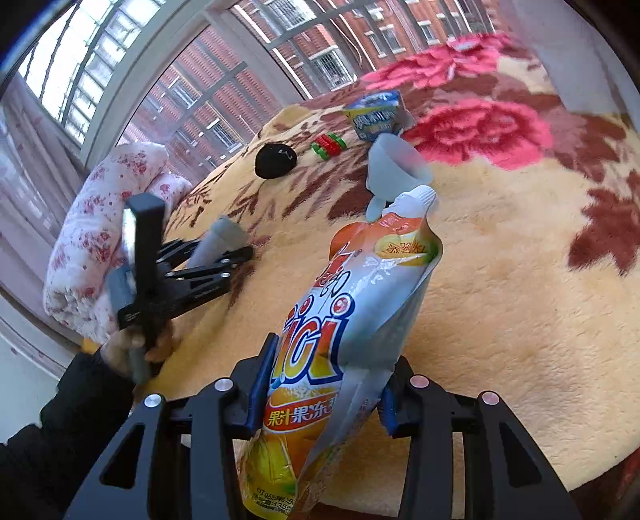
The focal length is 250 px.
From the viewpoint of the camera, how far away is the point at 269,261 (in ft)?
0.89

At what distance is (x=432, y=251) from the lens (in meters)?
0.09

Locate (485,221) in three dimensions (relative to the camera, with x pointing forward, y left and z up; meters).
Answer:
(0.156, -0.125, 0.044)

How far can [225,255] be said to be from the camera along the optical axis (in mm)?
260

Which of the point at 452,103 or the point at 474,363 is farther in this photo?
the point at 452,103

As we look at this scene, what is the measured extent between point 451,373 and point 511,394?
36mm

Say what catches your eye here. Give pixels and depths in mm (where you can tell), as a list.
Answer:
- plush flowered blanket (500, 280): 120 mm
- rolled floral quilt (100, 224)
- canister (222, 236): 253 mm

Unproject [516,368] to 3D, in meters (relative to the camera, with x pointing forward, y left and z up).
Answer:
(0.087, -0.096, -0.045)

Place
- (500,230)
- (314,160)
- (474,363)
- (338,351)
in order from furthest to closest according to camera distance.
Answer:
(314,160)
(500,230)
(474,363)
(338,351)

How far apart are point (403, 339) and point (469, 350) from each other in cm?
5.7

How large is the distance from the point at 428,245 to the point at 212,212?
470mm

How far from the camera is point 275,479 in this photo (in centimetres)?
6.8

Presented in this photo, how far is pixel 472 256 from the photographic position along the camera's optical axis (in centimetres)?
14.4

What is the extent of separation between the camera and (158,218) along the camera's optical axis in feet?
0.54

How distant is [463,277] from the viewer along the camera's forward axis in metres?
0.14

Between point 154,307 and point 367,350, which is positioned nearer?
point 367,350

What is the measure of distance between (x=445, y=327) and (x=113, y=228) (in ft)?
2.35

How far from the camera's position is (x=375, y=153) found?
0.19 meters
